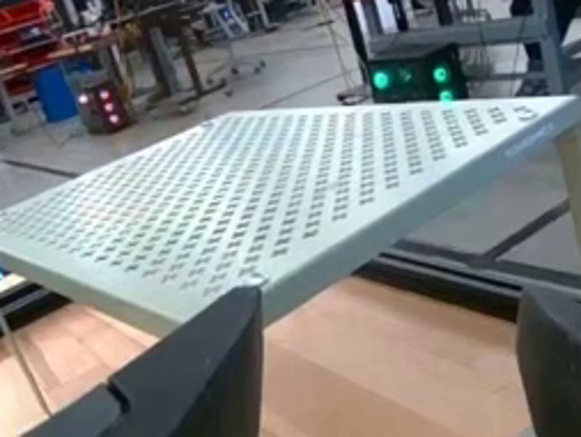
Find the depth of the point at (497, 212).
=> About 2572 millimeters.
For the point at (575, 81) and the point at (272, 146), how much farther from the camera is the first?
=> It's 3050 millimeters deeper.
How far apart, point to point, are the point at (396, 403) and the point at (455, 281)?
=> Around 119 millimeters.
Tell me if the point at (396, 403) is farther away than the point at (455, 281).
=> No.
